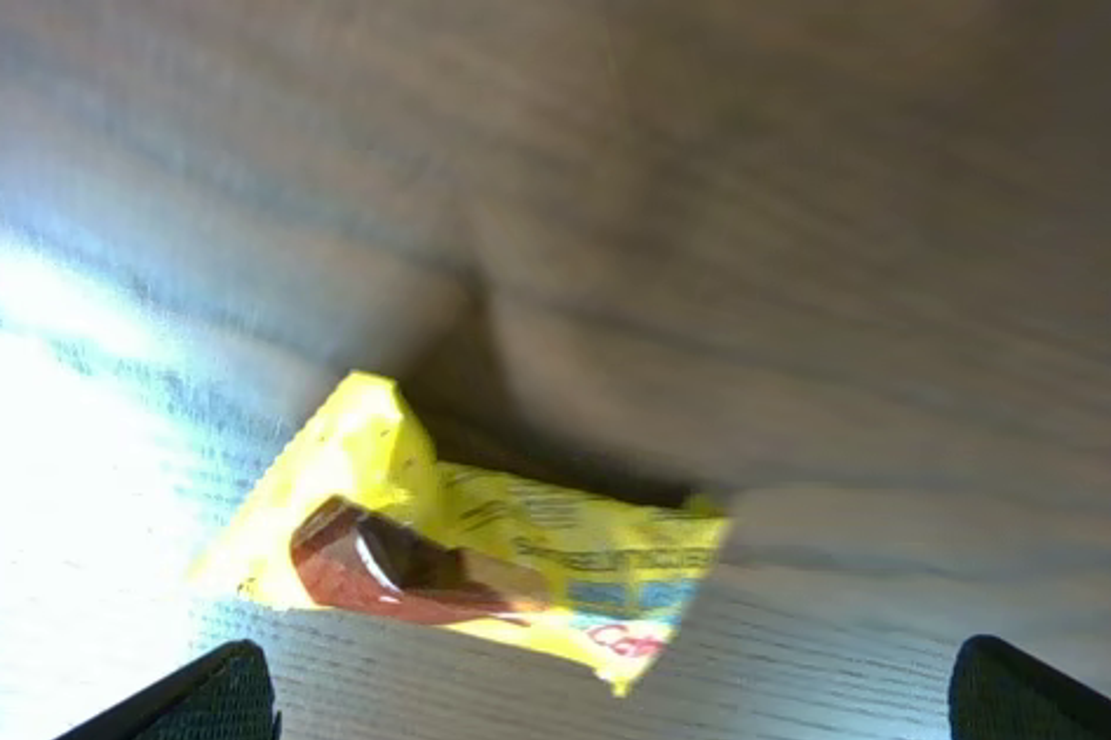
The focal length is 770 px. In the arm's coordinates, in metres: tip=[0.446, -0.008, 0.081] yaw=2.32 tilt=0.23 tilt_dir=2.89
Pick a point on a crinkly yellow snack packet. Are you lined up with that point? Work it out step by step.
Crinkly yellow snack packet: at (555, 572)
Where the gripper would land: (526, 458)
Error right in the picture ≈ 0.003 m
Error up in the picture ≈ -0.017 m
Picture right, in the arm's axes = (cos(yaw), sin(yaw)) = (cos(2.32), sin(2.32)) = (-0.681, 0.732)
Picture up, in the arm's axes = (-sin(yaw), cos(yaw)) = (-0.732, -0.681)
Move = error right × picture right + error up × picture up = 0.003 × (-0.681, 0.732) + (-0.017) × (-0.732, -0.681) = (0.010, 0.014) m
Goal = tip + move = (0.446, -0.008) + (0.010, 0.014) = (0.456, 0.006) m
Distance to move = √(0.010² + 0.014²) = 0.017 m
Lined up (within 0.02 m)? 0.017 < 0.02, so yes
